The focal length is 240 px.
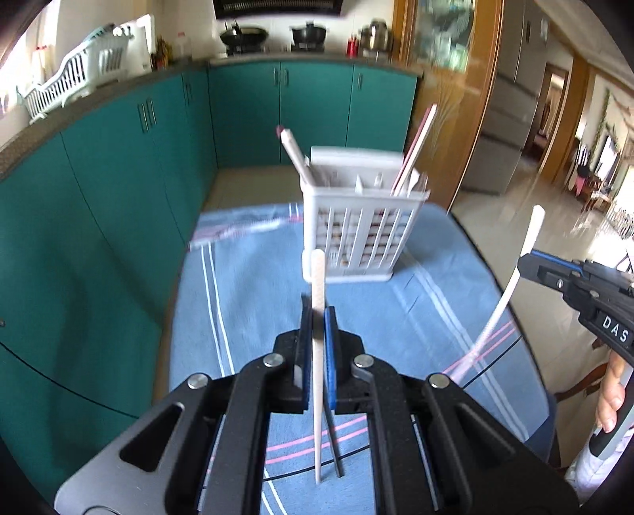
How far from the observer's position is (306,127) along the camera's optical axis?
1377 millimetres

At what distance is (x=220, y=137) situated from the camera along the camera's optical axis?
52.17 inches

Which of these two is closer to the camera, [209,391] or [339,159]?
[209,391]

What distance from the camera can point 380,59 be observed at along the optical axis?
1.352 meters

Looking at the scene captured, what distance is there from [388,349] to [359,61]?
1.474 m

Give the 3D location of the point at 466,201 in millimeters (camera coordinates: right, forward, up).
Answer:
(1115, 1548, 374)

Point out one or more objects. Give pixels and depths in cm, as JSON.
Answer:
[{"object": "blue cloth", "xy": [254, 285], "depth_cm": 34.3}]

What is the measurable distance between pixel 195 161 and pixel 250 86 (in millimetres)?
552

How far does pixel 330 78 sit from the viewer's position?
45.56 inches

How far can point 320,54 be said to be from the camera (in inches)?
40.88

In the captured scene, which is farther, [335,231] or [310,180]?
[335,231]

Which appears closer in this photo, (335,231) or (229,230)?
(335,231)

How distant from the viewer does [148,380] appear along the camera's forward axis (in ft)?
1.756

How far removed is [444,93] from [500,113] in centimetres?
63.7

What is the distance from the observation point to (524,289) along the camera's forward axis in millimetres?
1026

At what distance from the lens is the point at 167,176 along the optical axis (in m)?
0.781

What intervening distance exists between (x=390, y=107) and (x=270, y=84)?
2.502ft

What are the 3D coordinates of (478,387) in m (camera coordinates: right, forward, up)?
(0.221, 0.242, -0.187)
